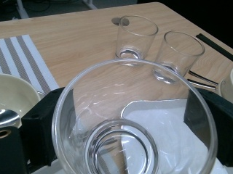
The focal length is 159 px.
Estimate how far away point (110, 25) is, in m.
0.434
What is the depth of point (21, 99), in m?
0.204
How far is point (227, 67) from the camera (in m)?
0.397
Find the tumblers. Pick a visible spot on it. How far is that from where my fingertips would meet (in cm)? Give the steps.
Where the fingertips would meet: at (127, 98), depth ≈ 11.4 cm
Tumblers: at (137, 37), depth ≈ 27.0 cm
Forward = object depth - fingertip depth = 27.0 - 11.4 = 15.6 cm
Right of the fingertips ≈ 3.1 cm
Down from the fingertips ≈ -9.4 cm
Straight-line distance = √(forward² + right² + down²) = √(15.6² + 3.1² + (-9.4)²) = 18.5 cm
